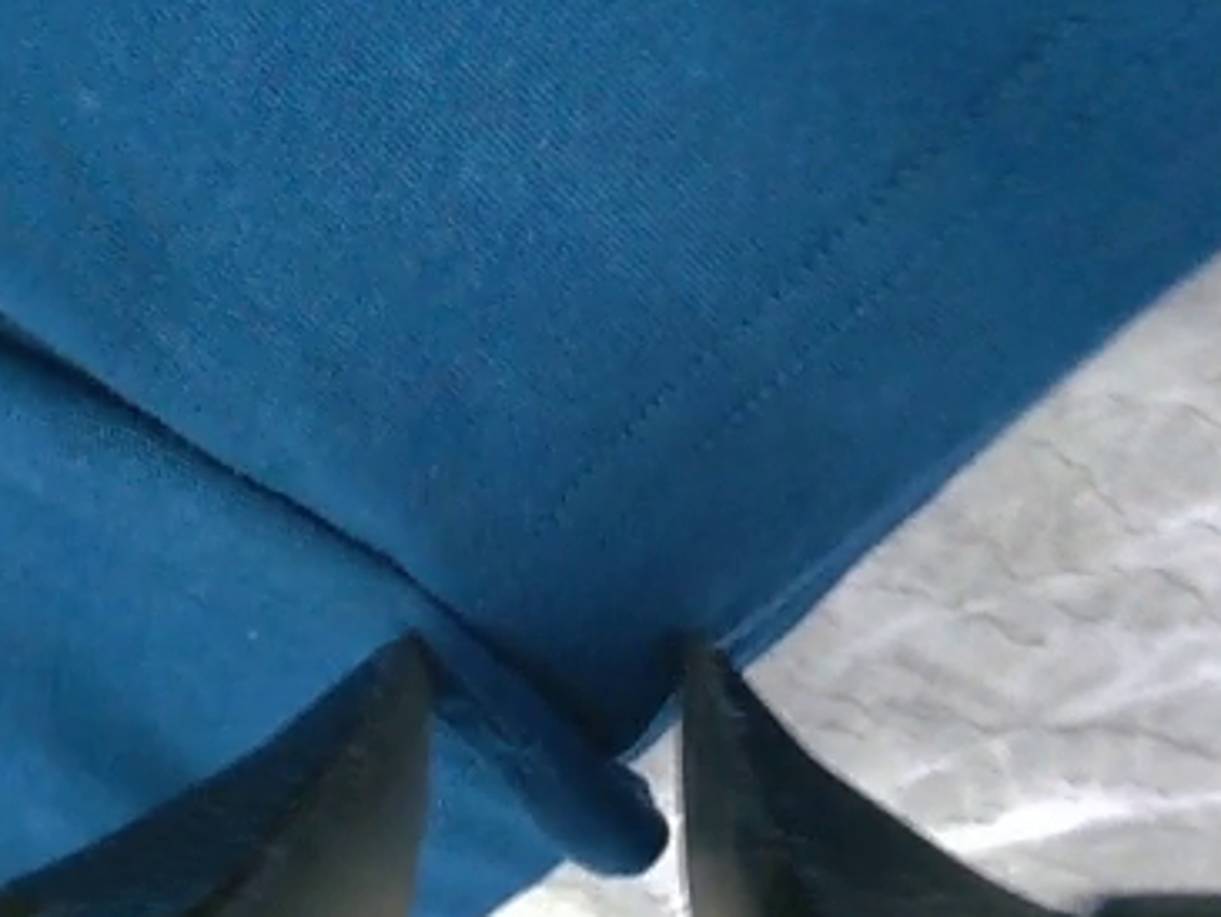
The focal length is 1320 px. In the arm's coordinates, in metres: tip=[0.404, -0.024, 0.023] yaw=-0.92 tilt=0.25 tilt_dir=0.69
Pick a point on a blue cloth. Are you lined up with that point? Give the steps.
Blue cloth: at (162, 209)
Where the gripper would land: (548, 674)
Gap right in the image ≈ -0.035 m
Gap up in the image ≈ 0.054 m
Image right, in the arm's axes = (cos(yaw), sin(yaw)) = (cos(-0.92), sin(-0.92)) = (0.606, -0.796)
Image up, in the arm's axes = (-sin(yaw), cos(yaw)) = (0.796, 0.606)
Move = gap right · image right + gap up · image up = -0.035 · (0.606, -0.796) + 0.054 · (0.796, 0.606) = (0.022, 0.061) m
Goal = tip + move = (0.404, -0.024) + (0.022, 0.061) = (0.426, 0.037) m
Distance to move = √(0.022² + 0.061²) = 0.065 m
Lined up (within 0.02 m)? 0.065 ≥ 0.02, so no
